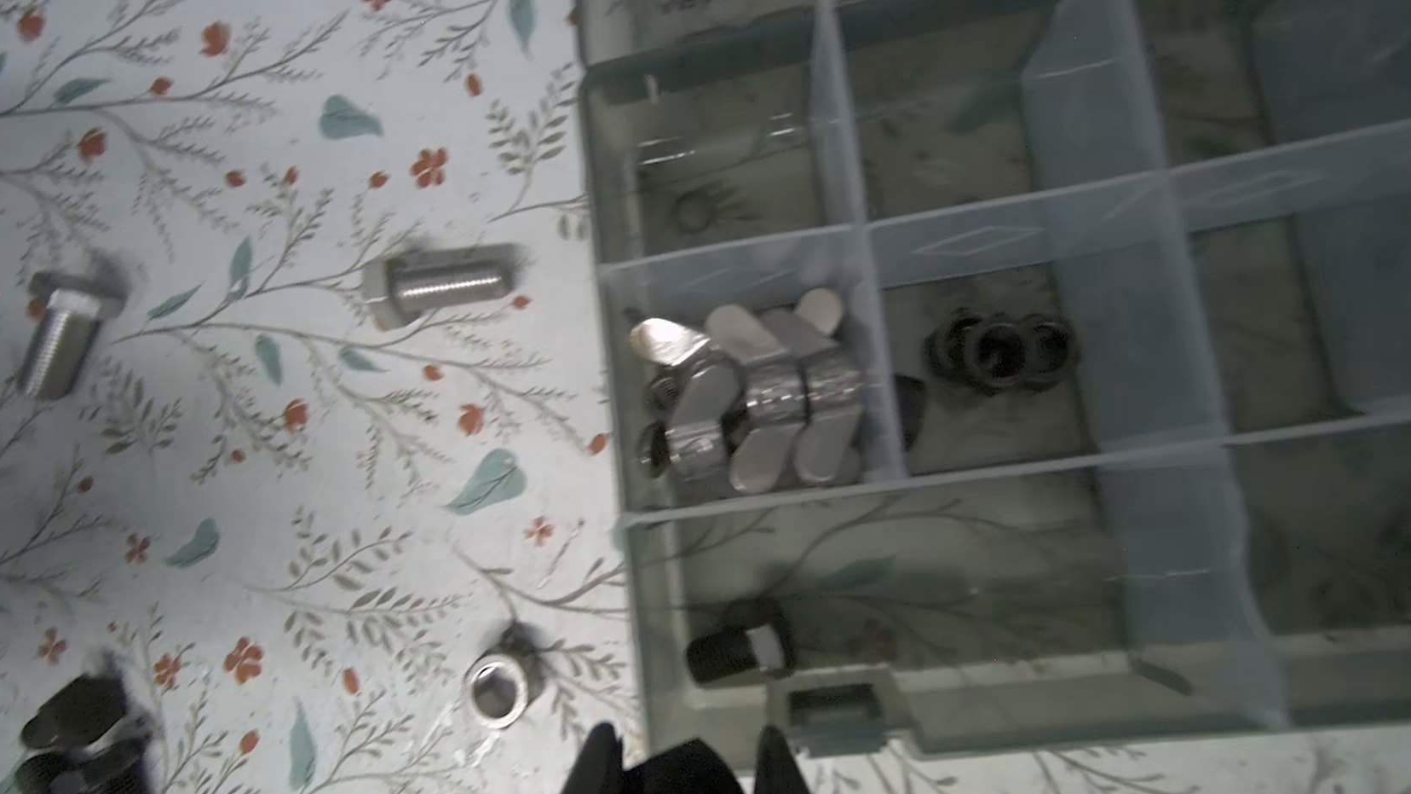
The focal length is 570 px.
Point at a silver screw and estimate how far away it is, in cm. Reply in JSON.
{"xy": [80, 306], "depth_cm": 23.7}
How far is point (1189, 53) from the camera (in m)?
0.195
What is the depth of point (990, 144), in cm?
20.3
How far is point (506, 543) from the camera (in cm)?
21.8
